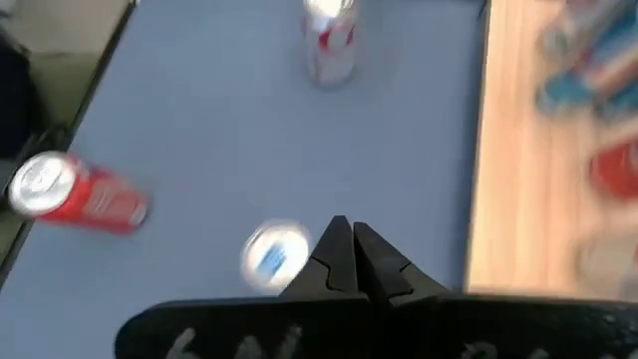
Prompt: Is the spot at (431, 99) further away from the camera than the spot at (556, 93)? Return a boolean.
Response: True

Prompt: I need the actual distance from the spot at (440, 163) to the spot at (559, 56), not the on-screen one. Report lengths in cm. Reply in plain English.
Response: About 19.2cm apart.

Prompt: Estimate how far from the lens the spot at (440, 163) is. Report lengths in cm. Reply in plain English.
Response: Looks like 41.0cm.

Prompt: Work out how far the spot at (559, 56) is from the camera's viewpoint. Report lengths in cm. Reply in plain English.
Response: Looks like 39.1cm.

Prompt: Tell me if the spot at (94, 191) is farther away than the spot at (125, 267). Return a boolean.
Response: False

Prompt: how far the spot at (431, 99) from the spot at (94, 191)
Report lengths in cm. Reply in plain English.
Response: Roughly 40.4cm.

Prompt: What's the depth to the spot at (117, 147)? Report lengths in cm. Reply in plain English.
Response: 42.6cm or so.

